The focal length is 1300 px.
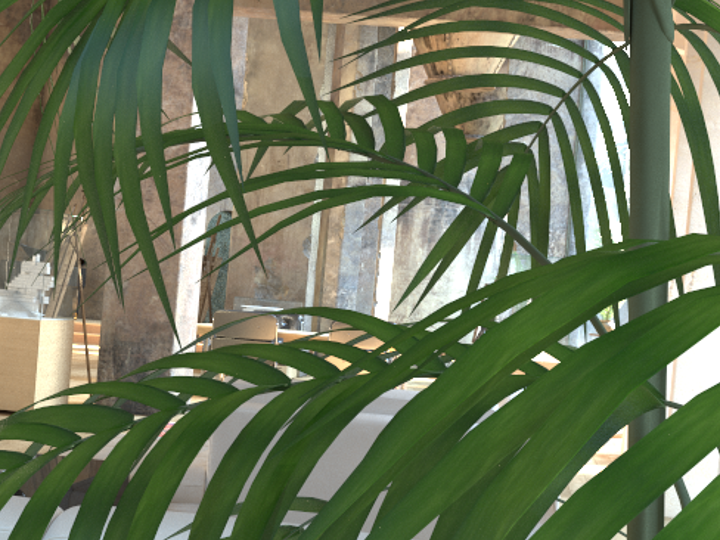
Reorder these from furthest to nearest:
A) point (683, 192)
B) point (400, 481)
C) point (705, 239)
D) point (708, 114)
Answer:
point (683, 192) → point (708, 114) → point (400, 481) → point (705, 239)

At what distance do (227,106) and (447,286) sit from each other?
75.9ft

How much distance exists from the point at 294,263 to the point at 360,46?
3003 mm

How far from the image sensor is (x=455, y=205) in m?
23.7

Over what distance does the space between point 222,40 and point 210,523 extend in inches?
9.6

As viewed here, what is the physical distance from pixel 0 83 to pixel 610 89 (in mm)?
46069

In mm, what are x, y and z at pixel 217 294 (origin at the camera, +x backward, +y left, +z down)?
(-25019, 2729, 483)

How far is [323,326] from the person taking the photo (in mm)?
16618

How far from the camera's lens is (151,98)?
639mm

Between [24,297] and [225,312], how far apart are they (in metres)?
12.6

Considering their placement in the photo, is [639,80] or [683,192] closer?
[639,80]

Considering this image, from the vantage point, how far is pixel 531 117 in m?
16.6

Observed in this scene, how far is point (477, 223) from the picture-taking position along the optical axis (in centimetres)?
137

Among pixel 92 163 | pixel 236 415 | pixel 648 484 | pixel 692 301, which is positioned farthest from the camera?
pixel 236 415

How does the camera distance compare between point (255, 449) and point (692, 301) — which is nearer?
point (692, 301)

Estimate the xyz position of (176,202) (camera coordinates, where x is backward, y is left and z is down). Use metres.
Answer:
(-10.54, 1.48, -0.53)

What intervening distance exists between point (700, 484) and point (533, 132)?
6.32 meters

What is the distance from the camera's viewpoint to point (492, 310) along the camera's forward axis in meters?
0.43

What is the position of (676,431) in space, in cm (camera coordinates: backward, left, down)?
(-33, -8, 4)

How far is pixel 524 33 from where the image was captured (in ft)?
3.88

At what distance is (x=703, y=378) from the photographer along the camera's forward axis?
7199 millimetres

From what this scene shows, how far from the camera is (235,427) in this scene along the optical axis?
496 cm

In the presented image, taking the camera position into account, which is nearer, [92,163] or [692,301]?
[692,301]
